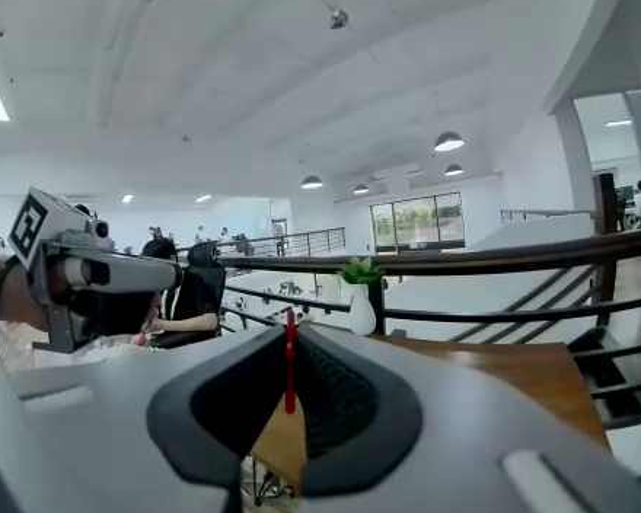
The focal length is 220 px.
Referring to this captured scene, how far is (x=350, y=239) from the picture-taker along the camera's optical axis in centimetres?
786.5

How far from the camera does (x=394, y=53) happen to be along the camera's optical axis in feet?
9.636

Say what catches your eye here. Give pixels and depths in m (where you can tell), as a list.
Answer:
- white vase (360, 306): 0.996 m
- dark railing (533, 255)

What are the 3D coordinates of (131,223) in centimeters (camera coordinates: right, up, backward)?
(-580.4, 83.0, -533.5)

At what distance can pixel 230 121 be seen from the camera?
15.060 ft

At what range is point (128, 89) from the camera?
2416mm

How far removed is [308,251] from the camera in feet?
24.917

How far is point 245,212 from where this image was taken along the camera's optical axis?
23.207 feet

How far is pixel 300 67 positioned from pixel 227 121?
2427 mm

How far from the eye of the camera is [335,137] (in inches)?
238.50

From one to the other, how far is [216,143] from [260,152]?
139.2 cm

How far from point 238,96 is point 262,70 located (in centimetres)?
95.1

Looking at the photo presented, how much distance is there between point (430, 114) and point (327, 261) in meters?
6.162

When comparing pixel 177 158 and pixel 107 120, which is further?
pixel 177 158

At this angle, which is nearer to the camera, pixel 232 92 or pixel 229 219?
pixel 232 92

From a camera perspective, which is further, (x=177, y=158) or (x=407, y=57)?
(x=177, y=158)

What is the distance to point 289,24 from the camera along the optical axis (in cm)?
212.8

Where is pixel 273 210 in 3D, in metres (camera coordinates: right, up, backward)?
(-1.639, 1.579, -7.371)
